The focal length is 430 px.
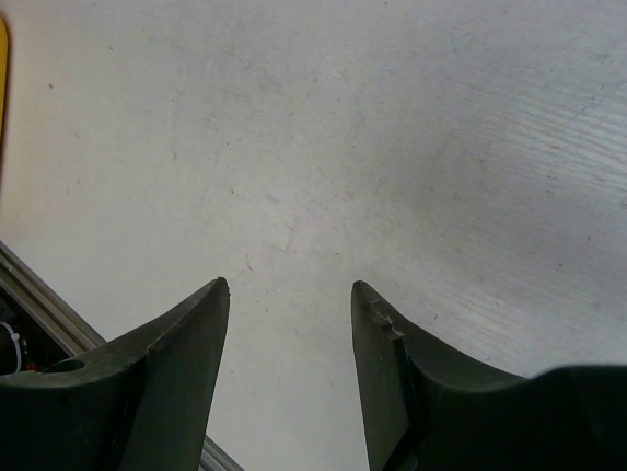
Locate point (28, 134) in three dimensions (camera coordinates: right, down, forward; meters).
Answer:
(-0.313, -0.111, 0.464)

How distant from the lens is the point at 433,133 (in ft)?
0.78

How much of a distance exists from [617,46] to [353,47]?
0.433 ft

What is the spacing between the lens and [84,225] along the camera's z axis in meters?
0.42

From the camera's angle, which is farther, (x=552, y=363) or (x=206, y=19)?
(x=206, y=19)

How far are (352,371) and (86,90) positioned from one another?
352mm

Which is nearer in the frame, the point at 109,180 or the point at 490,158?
the point at 490,158

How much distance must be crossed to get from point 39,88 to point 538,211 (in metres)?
0.48

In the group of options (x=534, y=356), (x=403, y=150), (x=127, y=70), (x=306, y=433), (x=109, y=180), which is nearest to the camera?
(x=534, y=356)

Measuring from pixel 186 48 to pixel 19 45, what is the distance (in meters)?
0.27

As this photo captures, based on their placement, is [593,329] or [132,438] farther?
[593,329]

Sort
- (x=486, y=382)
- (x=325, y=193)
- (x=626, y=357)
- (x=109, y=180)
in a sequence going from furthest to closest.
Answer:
(x=109, y=180), (x=325, y=193), (x=626, y=357), (x=486, y=382)

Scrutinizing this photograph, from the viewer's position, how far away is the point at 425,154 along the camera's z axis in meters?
0.24

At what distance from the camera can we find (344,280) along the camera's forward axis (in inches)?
10.78

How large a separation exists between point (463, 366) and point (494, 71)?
0.620 ft

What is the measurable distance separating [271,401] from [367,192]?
0.17m

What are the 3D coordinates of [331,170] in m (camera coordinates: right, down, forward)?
(0.011, -0.041, 0.272)

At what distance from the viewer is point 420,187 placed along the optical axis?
0.24 metres

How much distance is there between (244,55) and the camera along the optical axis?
0.988 ft

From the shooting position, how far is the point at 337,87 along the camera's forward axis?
26.6 cm

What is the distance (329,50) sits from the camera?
0.27m

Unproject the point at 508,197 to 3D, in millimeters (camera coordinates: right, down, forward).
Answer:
(100, -19, 220)

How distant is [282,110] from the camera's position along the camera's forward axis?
11.33 inches
